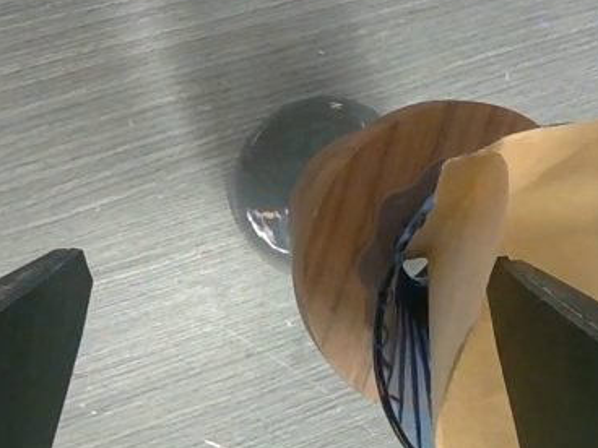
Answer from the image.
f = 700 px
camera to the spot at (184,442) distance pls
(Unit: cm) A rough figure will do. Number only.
36
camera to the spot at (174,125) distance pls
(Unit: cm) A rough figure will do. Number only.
33
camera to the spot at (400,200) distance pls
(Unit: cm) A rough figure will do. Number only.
21
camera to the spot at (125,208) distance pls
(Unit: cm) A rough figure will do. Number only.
33
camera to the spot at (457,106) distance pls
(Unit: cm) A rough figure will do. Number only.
21
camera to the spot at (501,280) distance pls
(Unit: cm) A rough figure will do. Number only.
14
